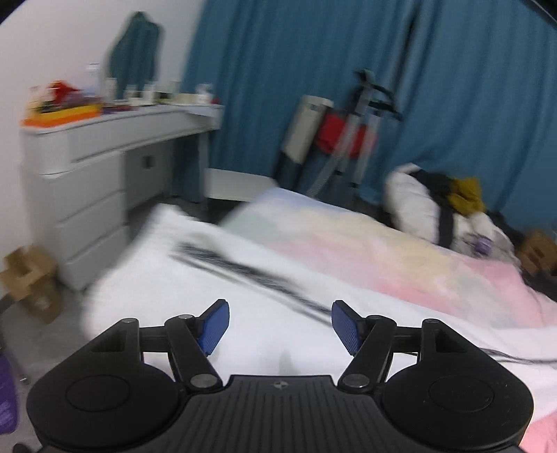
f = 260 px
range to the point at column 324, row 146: 1.49 m
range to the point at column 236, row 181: 1.40 m
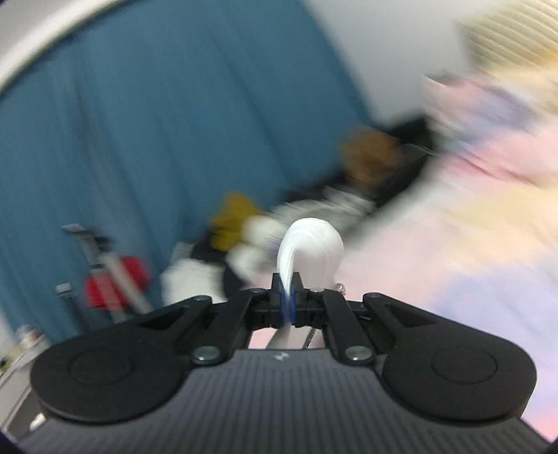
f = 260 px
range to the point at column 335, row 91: 1.48 m
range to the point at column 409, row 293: 0.33 m
